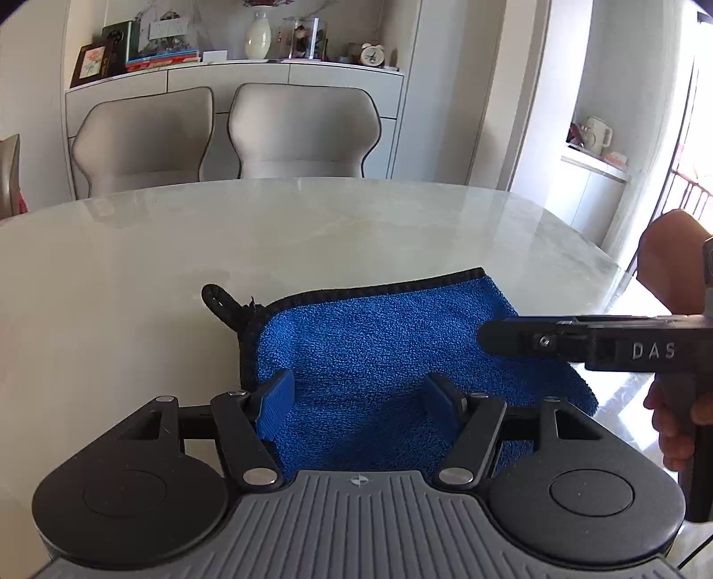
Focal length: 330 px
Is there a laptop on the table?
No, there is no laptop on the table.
Give the depth of point (427, 422) relative to the camera.
Roughly 14.5 cm.
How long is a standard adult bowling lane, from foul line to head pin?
About 18 metres (60 feet)
What's the extra depth of the white sideboard at (285, 76) beyond the blue towel at (379, 348)?
It's 73.0 cm deeper.
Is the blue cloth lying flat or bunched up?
Bunched up and raised
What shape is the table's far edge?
Curved and rounded
